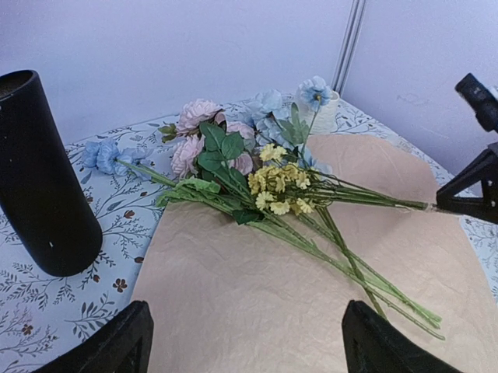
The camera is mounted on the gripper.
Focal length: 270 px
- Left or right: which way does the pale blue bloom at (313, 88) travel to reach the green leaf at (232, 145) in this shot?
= left
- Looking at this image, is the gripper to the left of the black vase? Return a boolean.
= false
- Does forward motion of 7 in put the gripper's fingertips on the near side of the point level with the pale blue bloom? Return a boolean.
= true
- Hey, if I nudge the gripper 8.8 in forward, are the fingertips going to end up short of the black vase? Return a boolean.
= false
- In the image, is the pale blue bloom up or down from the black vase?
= up
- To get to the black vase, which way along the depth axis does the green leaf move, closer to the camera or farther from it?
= closer
